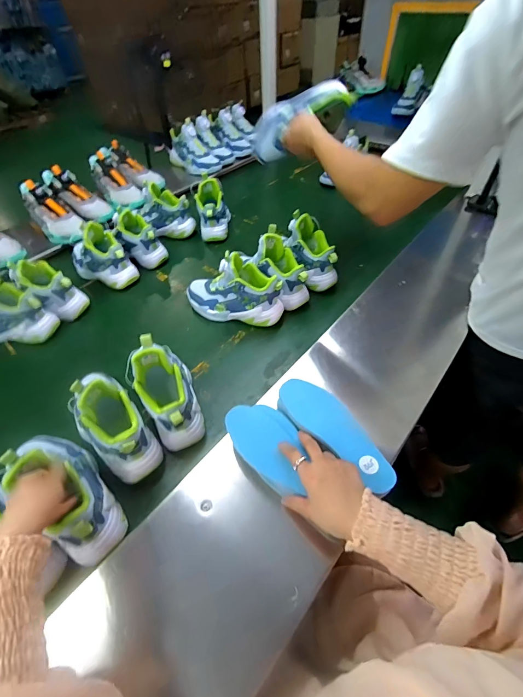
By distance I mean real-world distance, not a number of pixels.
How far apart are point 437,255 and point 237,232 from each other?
872 millimetres

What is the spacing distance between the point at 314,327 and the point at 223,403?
29.0cm

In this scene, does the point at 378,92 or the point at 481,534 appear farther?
the point at 378,92

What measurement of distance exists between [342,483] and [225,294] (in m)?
0.47

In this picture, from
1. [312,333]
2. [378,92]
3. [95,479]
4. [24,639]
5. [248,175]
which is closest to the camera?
[24,639]

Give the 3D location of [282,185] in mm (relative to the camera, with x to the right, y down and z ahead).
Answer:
(88, -703, 1419)

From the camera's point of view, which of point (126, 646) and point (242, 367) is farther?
point (242, 367)

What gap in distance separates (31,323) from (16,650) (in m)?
0.64

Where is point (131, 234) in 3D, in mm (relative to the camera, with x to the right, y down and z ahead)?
(-353, -307, 891)

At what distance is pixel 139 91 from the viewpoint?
70.03 inches

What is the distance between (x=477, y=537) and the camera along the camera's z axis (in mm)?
362

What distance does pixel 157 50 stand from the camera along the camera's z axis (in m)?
1.67

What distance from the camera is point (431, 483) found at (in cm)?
123.2

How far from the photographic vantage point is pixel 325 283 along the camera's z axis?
825 millimetres

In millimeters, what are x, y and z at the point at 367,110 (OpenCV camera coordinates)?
(635, -1429, 1977)

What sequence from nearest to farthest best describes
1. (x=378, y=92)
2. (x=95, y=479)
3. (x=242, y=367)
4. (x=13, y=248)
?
(x=95, y=479) < (x=242, y=367) < (x=13, y=248) < (x=378, y=92)

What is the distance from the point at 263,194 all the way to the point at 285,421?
3.938 feet

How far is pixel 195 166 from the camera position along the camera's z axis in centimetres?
131.1

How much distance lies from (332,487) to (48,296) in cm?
72.0

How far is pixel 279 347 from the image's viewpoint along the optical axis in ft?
2.37

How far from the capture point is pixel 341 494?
1.324 feet

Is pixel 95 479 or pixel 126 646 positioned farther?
pixel 95 479

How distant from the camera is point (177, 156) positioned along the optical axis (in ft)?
4.57
